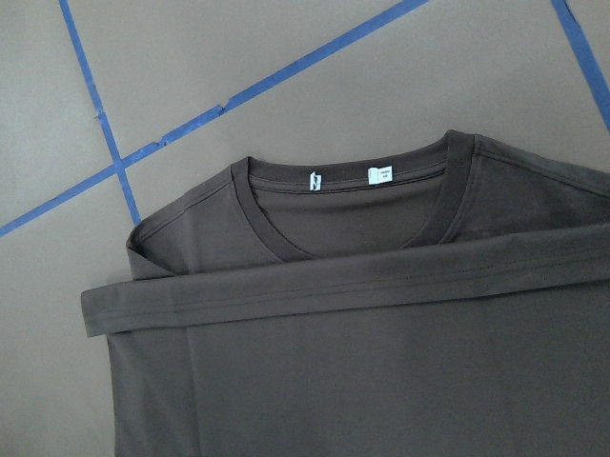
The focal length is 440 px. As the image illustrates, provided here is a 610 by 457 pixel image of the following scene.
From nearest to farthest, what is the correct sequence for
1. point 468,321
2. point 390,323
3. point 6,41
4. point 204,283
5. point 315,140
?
point 468,321
point 390,323
point 315,140
point 204,283
point 6,41

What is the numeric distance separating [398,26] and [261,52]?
4.54 inches

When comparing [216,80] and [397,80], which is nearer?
[397,80]

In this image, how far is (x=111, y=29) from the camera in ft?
1.422

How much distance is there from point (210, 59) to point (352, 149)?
155mm

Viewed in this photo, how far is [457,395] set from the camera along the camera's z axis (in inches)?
12.32

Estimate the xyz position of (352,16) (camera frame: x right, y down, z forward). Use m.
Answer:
(0.036, -0.167, 0.350)

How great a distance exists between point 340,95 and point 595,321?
0.240 meters

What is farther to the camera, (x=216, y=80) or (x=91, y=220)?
(x=91, y=220)

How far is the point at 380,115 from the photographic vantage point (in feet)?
1.134

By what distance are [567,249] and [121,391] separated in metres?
0.404

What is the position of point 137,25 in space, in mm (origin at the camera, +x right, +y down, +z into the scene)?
(-162, -194, 422)

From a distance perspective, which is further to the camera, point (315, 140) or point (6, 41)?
point (6, 41)

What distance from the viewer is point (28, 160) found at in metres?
0.477

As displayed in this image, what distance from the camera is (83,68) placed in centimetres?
44.7

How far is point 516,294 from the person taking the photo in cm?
30.2

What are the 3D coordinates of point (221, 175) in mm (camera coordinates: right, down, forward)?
(-75, -46, 392)

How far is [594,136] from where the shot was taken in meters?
0.297

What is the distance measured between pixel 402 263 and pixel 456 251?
39mm

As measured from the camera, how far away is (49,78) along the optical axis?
465 mm

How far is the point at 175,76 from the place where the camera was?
407 mm

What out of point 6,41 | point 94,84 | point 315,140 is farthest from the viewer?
point 6,41

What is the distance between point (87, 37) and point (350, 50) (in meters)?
0.278
